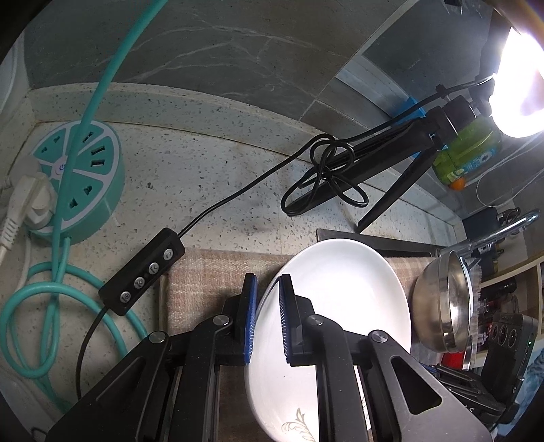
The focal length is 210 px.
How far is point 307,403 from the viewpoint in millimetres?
117

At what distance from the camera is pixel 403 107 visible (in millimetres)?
274

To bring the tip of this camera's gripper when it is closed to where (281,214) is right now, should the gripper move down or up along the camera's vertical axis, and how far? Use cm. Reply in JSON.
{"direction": "up", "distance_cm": 4.7}

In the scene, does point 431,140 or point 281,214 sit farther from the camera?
point 281,214

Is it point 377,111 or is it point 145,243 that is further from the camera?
point 377,111

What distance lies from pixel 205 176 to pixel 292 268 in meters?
0.122

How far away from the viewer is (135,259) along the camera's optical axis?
111mm

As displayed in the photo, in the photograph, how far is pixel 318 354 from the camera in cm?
6.3

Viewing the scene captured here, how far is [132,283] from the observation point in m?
0.105

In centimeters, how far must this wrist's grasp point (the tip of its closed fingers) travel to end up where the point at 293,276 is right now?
2.3

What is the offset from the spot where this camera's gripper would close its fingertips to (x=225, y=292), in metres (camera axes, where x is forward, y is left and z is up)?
(0.002, 0.028, -0.010)

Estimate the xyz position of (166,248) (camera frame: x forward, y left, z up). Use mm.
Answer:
(123, 66, -15)

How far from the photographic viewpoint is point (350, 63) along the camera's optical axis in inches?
9.08

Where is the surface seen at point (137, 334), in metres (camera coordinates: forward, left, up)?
(0.117, 0.097, -0.081)

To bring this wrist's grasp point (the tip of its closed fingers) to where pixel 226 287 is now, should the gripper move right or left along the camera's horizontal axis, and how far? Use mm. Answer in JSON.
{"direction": "left", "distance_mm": 28}

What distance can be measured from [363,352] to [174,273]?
116 mm

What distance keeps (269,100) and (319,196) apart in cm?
11.2

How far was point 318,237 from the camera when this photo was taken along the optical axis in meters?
0.227

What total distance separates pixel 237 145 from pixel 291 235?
119 mm

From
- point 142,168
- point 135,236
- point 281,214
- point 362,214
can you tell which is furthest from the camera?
point 362,214

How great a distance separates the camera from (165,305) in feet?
0.367

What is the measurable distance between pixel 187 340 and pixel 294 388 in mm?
102

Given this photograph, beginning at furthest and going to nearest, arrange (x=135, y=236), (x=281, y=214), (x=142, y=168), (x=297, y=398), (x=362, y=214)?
(x=362, y=214) > (x=281, y=214) > (x=142, y=168) > (x=135, y=236) > (x=297, y=398)

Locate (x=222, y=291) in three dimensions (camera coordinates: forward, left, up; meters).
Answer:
(0.132, 0.030, -0.044)

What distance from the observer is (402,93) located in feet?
0.893

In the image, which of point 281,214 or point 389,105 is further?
point 389,105

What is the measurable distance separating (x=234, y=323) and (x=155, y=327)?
8.9 cm
